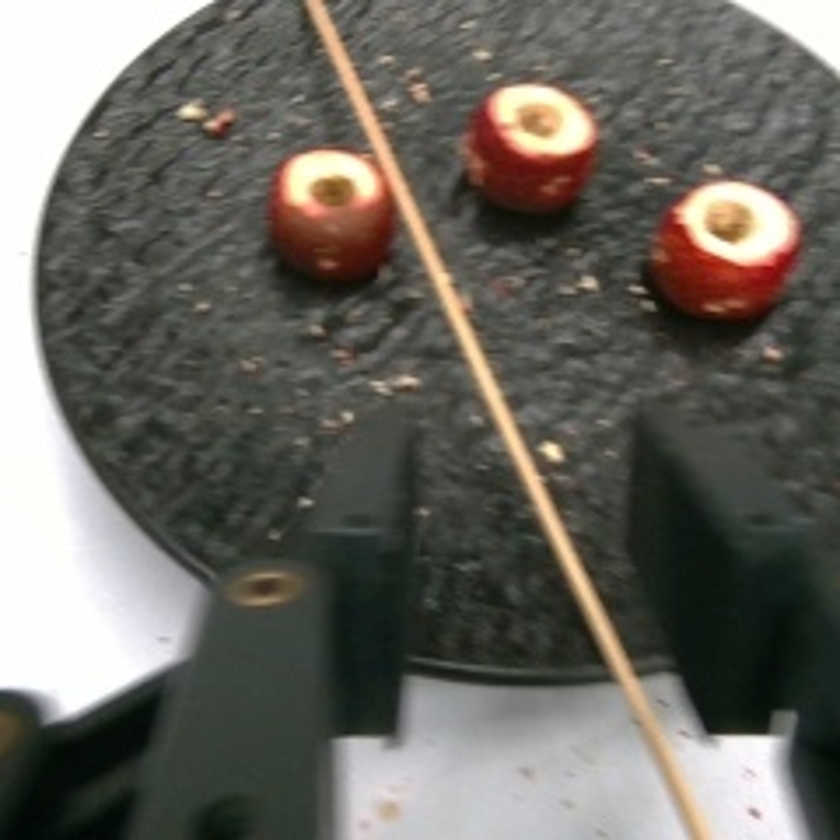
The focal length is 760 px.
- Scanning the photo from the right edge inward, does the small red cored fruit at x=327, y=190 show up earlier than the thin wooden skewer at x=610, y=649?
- No
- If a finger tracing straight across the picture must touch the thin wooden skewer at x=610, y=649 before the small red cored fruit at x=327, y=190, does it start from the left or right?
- Right
